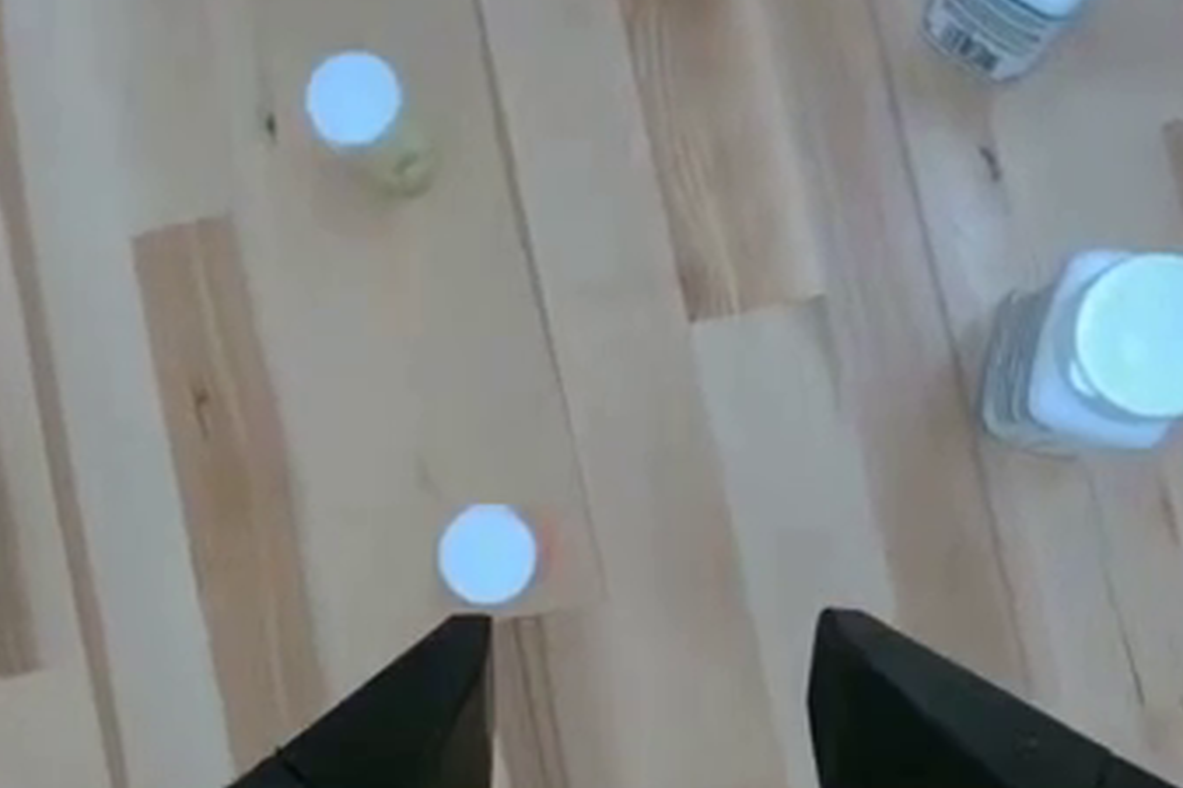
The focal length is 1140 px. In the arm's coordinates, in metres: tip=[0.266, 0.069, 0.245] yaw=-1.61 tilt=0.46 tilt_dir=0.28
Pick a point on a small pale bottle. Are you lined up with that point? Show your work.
Small pale bottle: pixel (369, 131)
Going straight down, the gripper lands at: (711, 595)
Offset right in the image ≈ -0.092 m
Offset up in the image ≈ 0.128 m
Image right, in the arm's axes = (cos(yaw), sin(yaw)) = (cos(-1.61), sin(-1.61)) = (-0.039, -0.999)
Image up, in the arm's axes = (-sin(yaw), cos(yaw)) = (0.999, -0.039)
Move = offset right × image right + offset up × image up = -0.092 × (-0.039, -0.999) + 0.128 × (0.999, -0.039) = (0.131, 0.087) m
Target = tip + move = (0.266, 0.069) + (0.131, 0.087) = (0.397, 0.156) m
Distance to move = √(0.131² + 0.087²) = 0.157 m
Lined up (within 0.02 m)? 0.157 ≥ 0.02, so no
